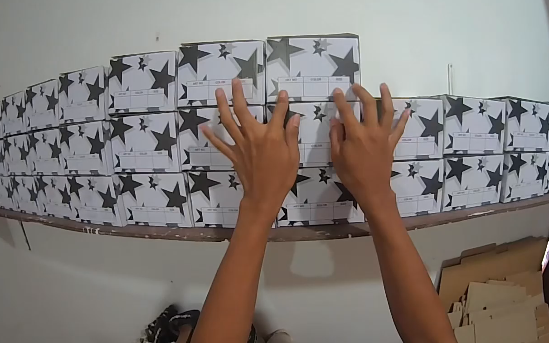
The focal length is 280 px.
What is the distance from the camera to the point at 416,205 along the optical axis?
0.436m

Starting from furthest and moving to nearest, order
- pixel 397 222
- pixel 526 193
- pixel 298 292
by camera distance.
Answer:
1. pixel 298 292
2. pixel 526 193
3. pixel 397 222

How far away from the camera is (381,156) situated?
35.1cm

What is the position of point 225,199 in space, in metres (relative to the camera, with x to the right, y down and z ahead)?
(-0.082, 0.047, 0.464)

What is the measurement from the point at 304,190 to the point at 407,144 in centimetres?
18.3

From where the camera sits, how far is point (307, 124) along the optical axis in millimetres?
419

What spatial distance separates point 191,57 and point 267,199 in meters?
0.255

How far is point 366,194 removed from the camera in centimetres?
34.5

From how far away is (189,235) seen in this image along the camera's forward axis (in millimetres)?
448

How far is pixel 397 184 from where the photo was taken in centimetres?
43.3

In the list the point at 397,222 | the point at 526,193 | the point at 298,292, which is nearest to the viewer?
the point at 397,222

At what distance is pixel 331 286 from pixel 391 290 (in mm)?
516

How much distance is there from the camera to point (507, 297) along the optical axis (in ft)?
2.060

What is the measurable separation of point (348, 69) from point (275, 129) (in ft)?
0.485

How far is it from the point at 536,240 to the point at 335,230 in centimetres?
94.9

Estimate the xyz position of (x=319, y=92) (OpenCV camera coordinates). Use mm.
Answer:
(66, -118, 403)

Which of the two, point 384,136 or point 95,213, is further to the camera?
point 95,213

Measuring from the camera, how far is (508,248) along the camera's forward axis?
2.351 ft

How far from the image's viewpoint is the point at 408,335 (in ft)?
1.003

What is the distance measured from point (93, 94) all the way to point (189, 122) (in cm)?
20.7

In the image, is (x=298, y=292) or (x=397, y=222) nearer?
(x=397, y=222)

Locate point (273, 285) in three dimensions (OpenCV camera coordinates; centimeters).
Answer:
(-0.8, 35.0, 80.7)

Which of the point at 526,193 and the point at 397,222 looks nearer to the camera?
the point at 397,222
